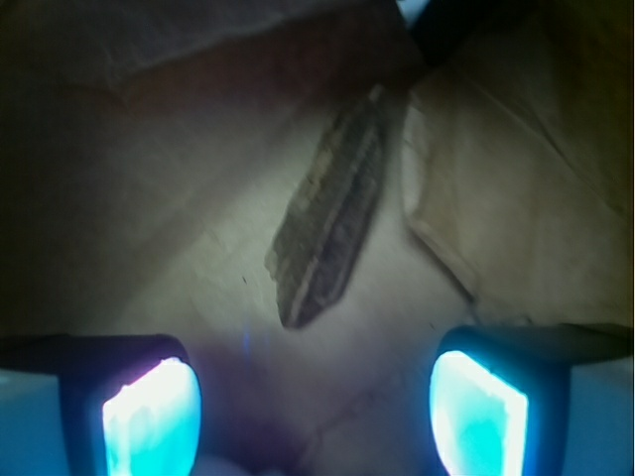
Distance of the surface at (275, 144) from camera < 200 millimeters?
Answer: yes
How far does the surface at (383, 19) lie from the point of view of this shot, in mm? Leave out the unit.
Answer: 95
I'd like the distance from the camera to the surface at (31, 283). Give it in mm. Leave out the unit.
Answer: 90
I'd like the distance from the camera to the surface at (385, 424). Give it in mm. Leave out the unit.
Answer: 90
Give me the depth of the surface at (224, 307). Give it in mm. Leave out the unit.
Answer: 102
